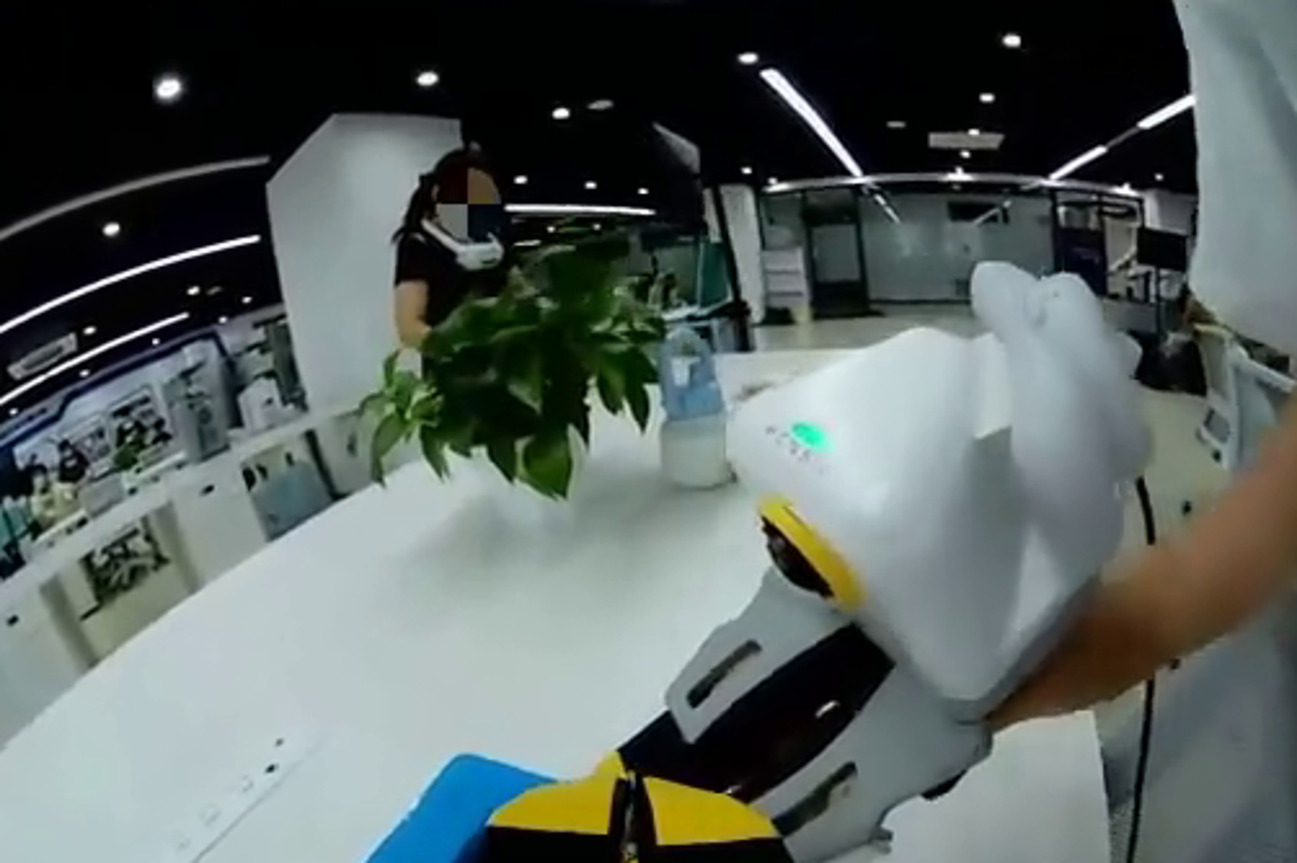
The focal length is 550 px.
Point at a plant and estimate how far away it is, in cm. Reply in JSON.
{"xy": [518, 360], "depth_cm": 54.4}
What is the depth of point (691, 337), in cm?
69.3
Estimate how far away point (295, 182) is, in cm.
240.9
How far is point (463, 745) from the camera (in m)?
0.38
